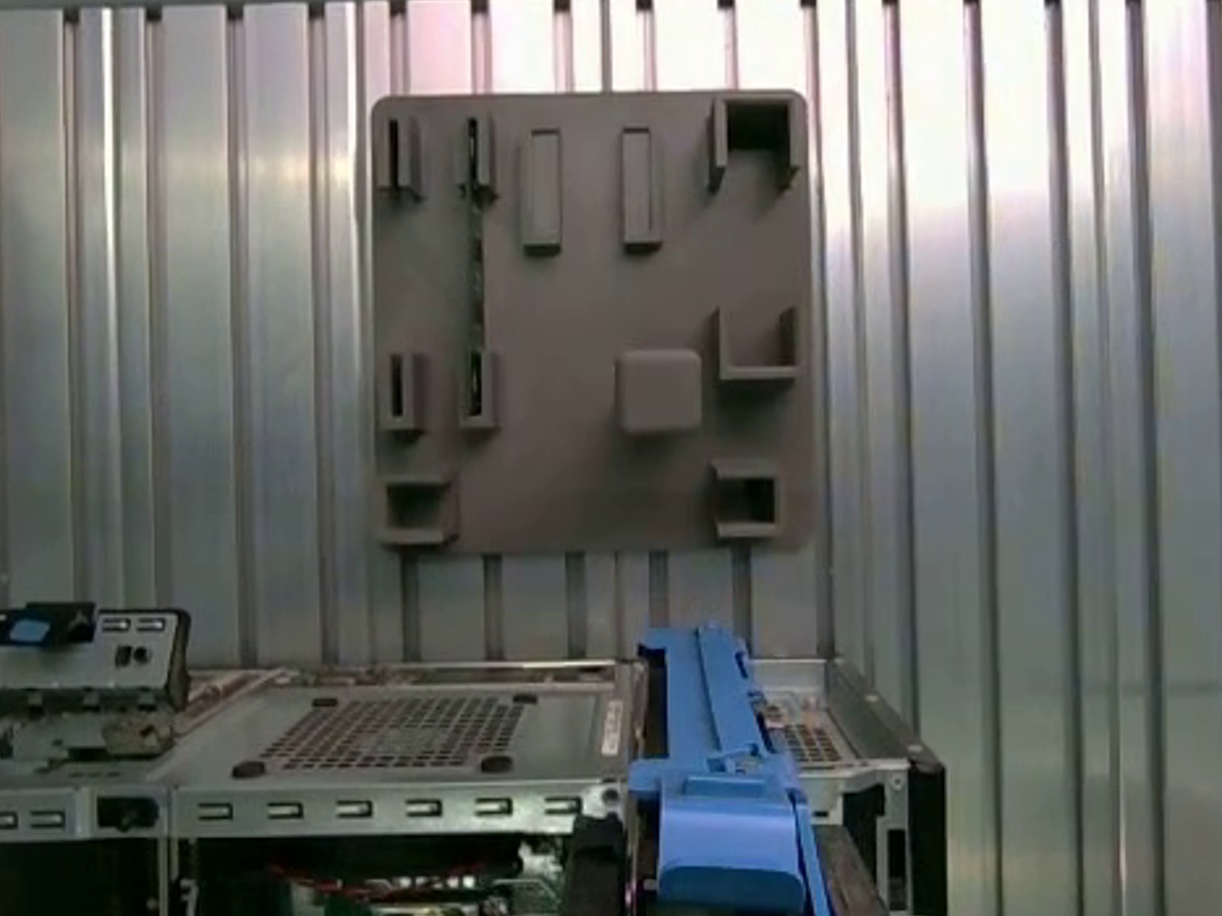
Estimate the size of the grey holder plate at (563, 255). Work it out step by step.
Real span ≈ 21.2 cm
Opposite edges: (590, 97), (598, 547)
Span in the image = √((598 − 590)² + (547 − 97)²) = 450 px
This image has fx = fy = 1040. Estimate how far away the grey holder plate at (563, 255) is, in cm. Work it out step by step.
Distance from the camera = focal length × real span ÷ span in the image = 1040 × 21.2 ÷ 450 = 49.0 cm
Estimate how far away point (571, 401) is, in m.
0.487
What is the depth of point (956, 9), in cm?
50.0
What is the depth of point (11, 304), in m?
0.495
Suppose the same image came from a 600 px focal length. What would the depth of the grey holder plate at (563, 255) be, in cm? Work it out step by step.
Distance from the camera = focal length × real span ÷ span in the image = 600 × 21.2 ÷ 450 = 28.3 cm
